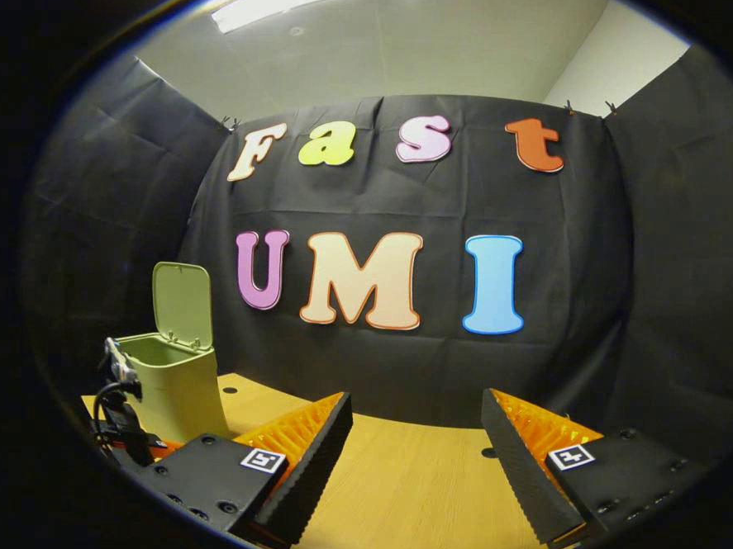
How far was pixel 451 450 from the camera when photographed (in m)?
0.501

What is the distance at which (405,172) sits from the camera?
80.2 cm

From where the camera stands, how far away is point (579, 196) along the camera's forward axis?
59.1 cm

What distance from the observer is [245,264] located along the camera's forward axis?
0.921m

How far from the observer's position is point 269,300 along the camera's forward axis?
862 mm

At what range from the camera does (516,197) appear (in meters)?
0.662

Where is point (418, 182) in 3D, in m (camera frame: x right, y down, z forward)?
(0.155, -0.329, 0.777)

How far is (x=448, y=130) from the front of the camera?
78.4 centimetres

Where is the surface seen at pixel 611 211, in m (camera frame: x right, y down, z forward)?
(0.766, -0.237, 0.547)

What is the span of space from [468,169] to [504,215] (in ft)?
0.697

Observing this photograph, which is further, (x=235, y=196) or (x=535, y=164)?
(x=235, y=196)

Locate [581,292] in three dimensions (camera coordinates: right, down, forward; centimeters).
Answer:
(58.8, 6.0, 55.3)

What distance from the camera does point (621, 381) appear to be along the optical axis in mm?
455

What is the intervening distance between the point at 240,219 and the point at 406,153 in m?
0.703

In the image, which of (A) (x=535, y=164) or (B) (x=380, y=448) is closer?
(B) (x=380, y=448)

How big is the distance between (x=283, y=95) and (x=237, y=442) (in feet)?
9.469

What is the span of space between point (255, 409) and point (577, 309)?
3.252 ft

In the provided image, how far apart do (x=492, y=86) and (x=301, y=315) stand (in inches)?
96.13

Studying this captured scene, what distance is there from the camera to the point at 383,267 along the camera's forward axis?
75.3cm

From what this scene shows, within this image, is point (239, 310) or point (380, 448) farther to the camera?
point (239, 310)

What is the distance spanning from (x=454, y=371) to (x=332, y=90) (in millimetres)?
2617
